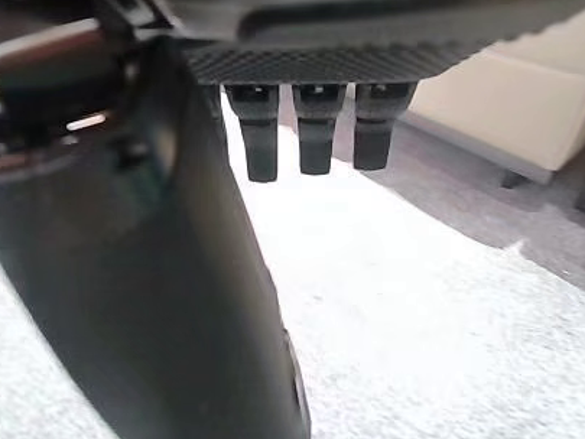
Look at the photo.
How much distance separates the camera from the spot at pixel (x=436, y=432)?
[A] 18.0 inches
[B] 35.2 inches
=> A
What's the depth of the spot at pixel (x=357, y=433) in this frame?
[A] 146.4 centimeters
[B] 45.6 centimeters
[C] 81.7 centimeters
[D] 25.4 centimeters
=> B
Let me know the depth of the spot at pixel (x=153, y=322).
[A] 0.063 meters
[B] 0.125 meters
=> A
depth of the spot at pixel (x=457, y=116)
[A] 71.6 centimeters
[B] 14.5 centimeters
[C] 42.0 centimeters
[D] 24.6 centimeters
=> A
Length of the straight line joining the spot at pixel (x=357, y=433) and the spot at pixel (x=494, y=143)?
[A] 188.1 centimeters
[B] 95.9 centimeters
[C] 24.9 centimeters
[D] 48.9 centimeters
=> D
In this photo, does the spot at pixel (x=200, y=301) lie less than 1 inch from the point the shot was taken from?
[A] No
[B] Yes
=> A
